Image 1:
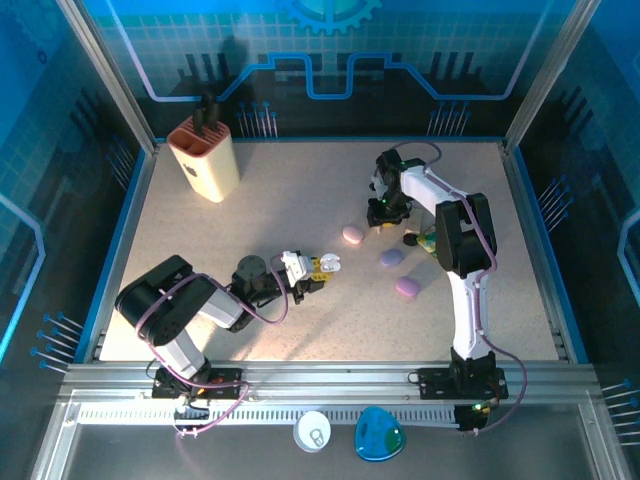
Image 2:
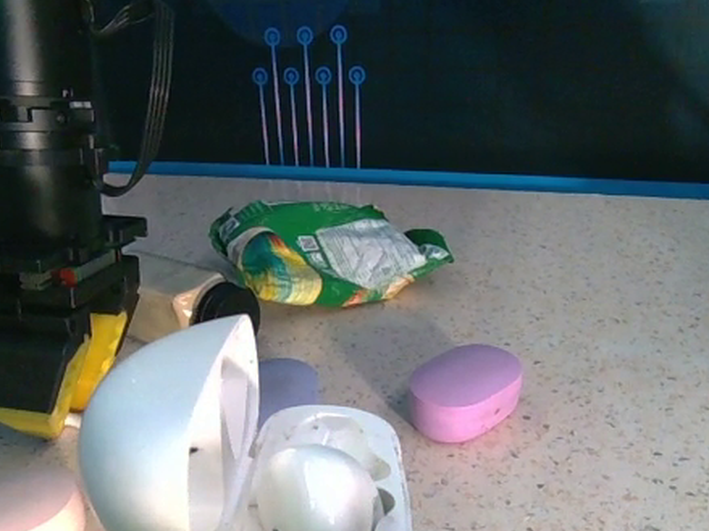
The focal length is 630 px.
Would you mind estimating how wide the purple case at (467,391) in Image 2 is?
0.051 metres.
